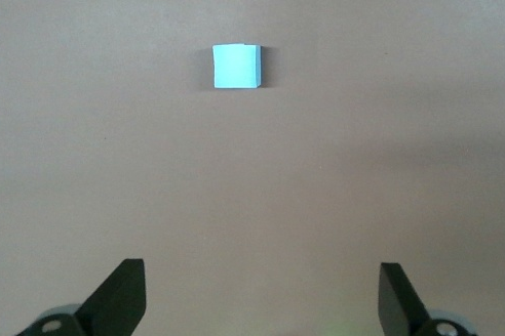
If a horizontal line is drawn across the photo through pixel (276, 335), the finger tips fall above it.
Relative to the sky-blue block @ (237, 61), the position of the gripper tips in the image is lower.
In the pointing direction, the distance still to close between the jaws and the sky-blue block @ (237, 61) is 40 centimeters.
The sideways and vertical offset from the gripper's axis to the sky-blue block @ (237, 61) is 6 centimeters to the left and 13 centimeters up.
